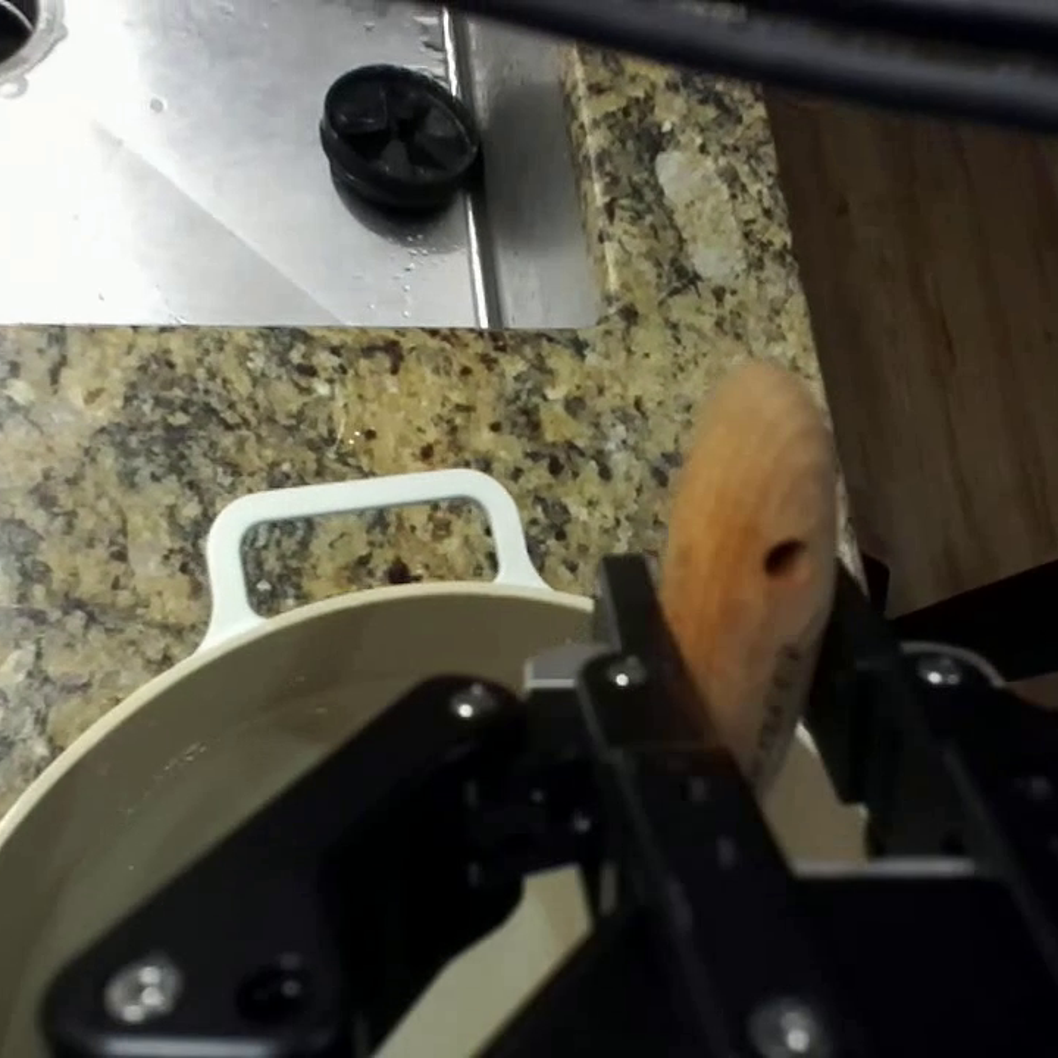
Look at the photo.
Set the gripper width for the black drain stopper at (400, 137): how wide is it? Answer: 0.086 m.
